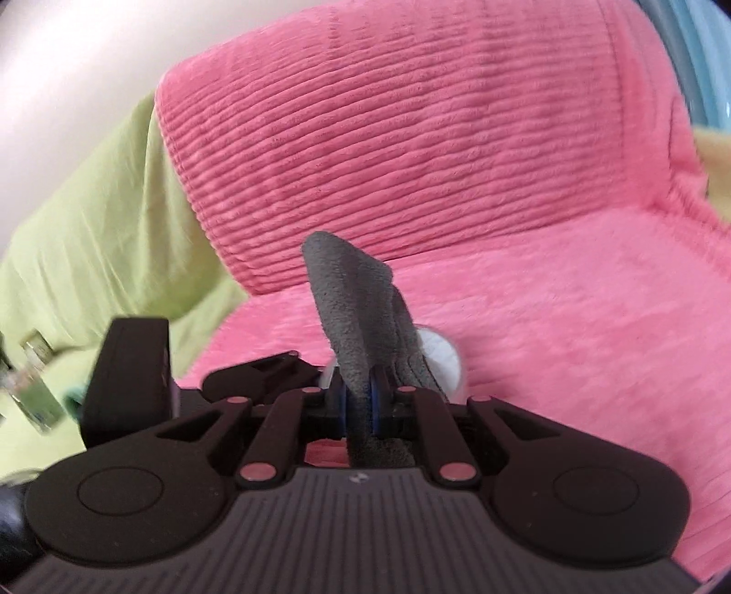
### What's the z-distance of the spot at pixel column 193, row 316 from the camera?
Roughly 63.0 cm

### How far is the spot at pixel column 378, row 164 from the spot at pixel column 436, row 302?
Roughly 19.8 cm

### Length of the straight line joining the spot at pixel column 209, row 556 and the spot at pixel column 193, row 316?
Roughly 67.3 cm

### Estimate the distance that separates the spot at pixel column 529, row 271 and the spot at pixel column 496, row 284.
Roughly 4.8 cm

